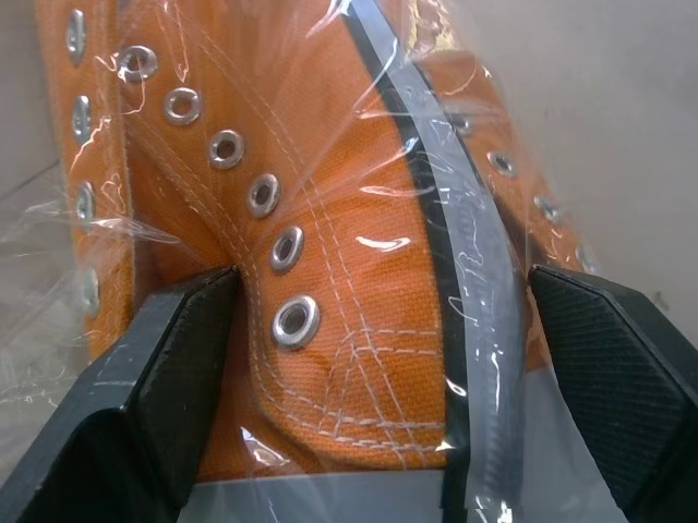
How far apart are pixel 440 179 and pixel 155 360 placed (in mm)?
57

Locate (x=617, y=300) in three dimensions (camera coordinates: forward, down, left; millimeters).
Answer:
(73, 6, -46)

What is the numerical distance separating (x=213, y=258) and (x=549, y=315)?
0.245 feet

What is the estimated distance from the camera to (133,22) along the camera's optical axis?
0.320ft

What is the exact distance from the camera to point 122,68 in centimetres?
9.6

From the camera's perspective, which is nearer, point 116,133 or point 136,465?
point 136,465

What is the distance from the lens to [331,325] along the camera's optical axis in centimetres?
7.6

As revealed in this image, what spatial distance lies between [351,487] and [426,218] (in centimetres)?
4.6

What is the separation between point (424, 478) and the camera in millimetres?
65

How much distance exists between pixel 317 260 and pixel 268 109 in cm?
4.2

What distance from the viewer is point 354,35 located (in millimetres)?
95

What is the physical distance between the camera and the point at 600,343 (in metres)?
0.073

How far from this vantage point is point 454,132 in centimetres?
8.7

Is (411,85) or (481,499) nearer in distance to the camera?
(481,499)

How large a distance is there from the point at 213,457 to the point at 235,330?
0.083 ft

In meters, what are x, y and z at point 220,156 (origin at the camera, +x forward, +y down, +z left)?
(0.103, -0.026, 0.031)

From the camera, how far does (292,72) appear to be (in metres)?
0.100

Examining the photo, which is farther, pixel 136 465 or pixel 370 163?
pixel 370 163

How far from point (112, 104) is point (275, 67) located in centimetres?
3.7

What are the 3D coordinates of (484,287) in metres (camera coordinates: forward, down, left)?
(0.073, 0.004, -0.023)

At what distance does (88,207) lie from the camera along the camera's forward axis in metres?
0.093
